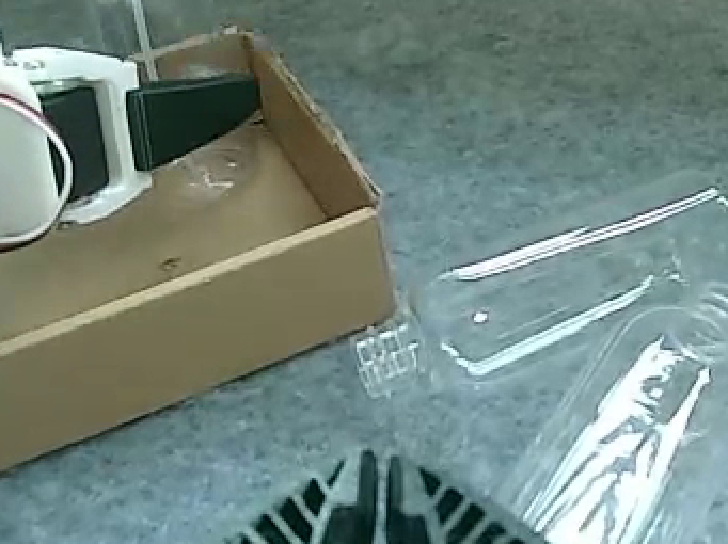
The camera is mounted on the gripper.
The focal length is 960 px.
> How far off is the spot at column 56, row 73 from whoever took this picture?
From the viewpoint of this photo, the spot at column 56, row 73 is 27.3cm away.
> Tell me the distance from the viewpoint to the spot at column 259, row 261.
The spot at column 259, row 261 is at a depth of 26.6cm.
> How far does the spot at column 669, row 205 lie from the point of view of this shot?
Measured from the camera, the spot at column 669, row 205 is 32.0cm away.
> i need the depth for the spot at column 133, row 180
The range from the camera to the spot at column 133, row 180 is 29.2cm.
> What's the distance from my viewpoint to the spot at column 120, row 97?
From the viewpoint of this photo, the spot at column 120, row 97 is 28.0cm away.
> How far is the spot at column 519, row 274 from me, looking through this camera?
From the lens, the spot at column 519, row 274 is about 30.7cm away.
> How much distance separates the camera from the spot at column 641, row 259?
The image puts the spot at column 641, row 259 at a depth of 30.2cm.
